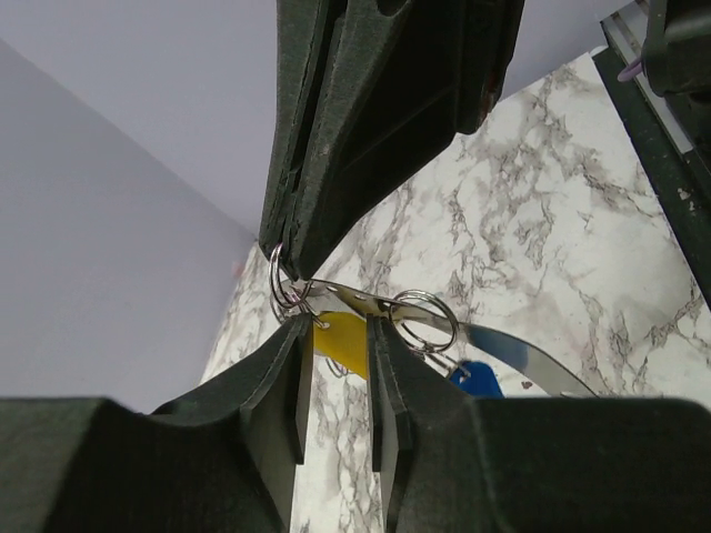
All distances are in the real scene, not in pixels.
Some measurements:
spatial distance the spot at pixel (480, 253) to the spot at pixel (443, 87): 37.2 cm
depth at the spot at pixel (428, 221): 59.1 cm
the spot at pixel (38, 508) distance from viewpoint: 3.0 cm
